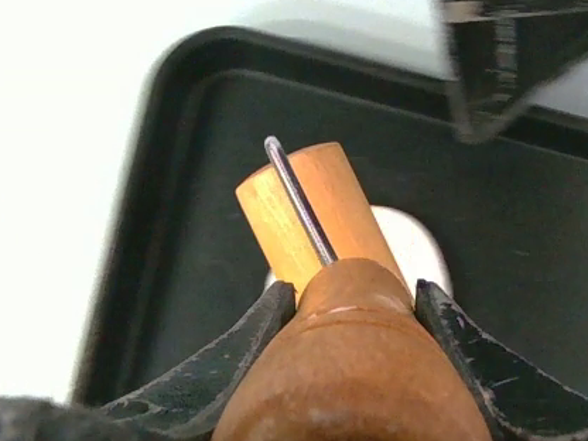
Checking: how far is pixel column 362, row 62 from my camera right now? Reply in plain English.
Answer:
Pixel column 362, row 62 lies at roughly 0.274 m from the camera.
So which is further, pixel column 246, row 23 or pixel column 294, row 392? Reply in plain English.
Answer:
From the camera's viewpoint, the farther of pixel column 246, row 23 and pixel column 294, row 392 is pixel column 246, row 23.
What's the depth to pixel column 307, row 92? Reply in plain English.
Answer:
The estimated depth of pixel column 307, row 92 from the camera is 0.300 m.
